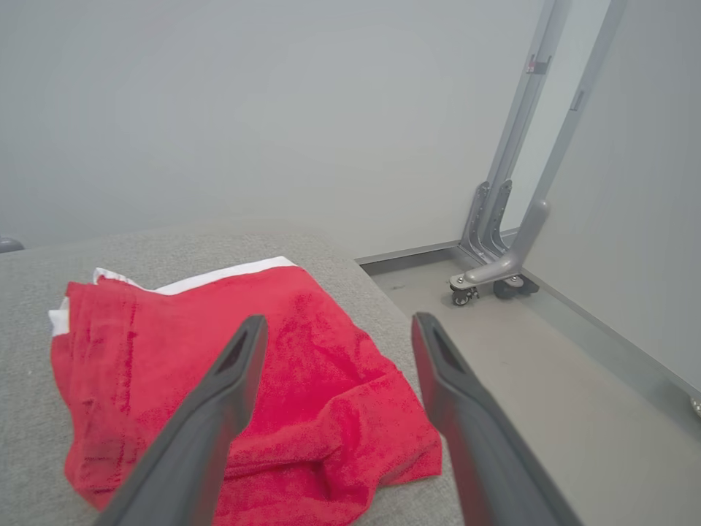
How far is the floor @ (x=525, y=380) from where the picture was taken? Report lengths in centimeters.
69

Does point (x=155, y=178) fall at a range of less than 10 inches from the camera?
nope

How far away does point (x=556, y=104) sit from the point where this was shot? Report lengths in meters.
0.79

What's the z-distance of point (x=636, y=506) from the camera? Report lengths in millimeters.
505

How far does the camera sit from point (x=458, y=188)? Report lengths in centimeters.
88

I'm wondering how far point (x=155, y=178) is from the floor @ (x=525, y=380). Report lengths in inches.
30

